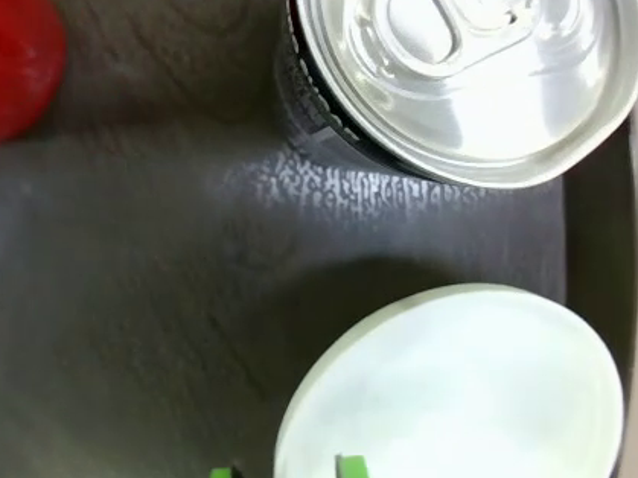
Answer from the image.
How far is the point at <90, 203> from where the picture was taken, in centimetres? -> 17.2
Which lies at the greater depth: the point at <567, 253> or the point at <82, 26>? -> point at <567, 253>
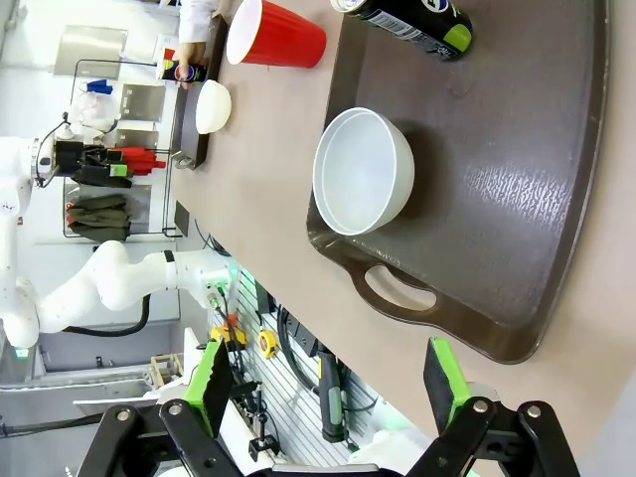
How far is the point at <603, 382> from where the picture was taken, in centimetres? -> 18.0
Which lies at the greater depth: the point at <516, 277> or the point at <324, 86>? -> point at <324, 86>
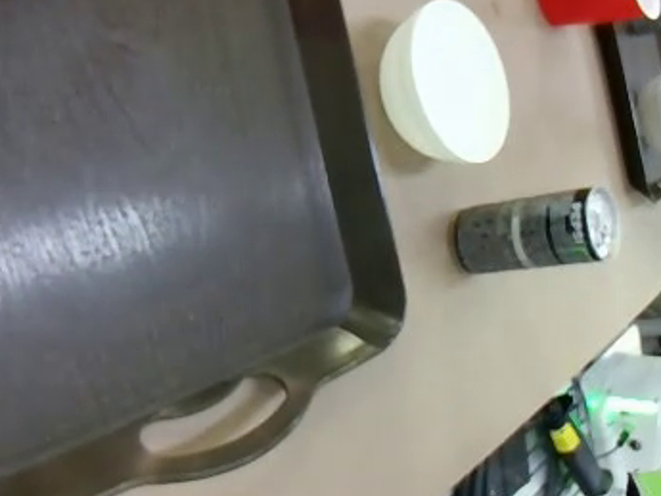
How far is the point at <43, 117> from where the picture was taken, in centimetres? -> 28.3
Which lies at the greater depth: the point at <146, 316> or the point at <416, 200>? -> point at <416, 200>
